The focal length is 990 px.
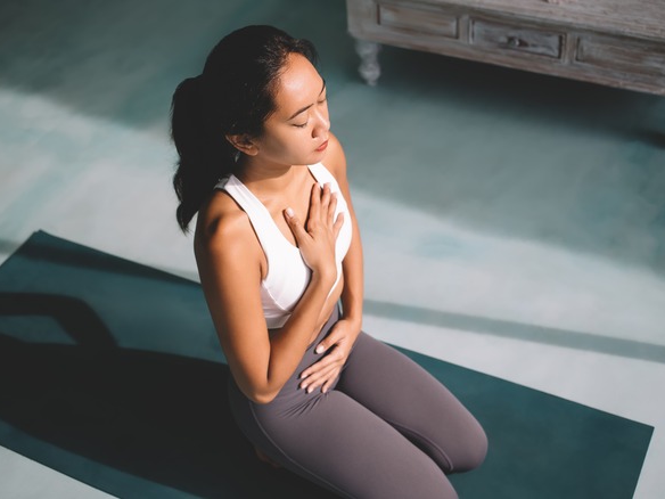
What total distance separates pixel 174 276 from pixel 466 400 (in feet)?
3.41

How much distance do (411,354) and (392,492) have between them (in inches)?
29.6

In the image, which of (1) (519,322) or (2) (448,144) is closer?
(1) (519,322)

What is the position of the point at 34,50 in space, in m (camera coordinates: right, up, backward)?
(-1.29, 0.86, -4.26)

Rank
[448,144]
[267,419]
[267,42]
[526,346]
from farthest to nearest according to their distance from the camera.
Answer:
[448,144], [526,346], [267,419], [267,42]

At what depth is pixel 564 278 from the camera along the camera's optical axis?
305 centimetres

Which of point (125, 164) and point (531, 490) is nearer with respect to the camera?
point (531, 490)

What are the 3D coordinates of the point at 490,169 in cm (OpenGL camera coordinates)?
(55, 28, -343)

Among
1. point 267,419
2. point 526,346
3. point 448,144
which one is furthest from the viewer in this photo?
point 448,144

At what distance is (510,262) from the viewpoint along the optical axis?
3122mm

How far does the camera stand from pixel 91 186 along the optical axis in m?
3.59

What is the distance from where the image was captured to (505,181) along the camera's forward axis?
338 cm

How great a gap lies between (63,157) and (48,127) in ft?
0.74

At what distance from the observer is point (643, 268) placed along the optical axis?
3.06 metres

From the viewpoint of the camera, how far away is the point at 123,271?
320cm

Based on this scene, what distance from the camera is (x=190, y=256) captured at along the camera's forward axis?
3265 millimetres

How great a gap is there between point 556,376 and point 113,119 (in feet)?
6.66

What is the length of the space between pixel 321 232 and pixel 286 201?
0.33 ft

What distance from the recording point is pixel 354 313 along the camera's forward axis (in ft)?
7.86

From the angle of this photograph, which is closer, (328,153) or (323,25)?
(328,153)

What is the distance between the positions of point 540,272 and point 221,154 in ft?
4.66

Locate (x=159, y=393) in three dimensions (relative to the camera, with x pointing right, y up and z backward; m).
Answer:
(-0.49, -0.41, -2.79)

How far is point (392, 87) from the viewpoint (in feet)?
12.5
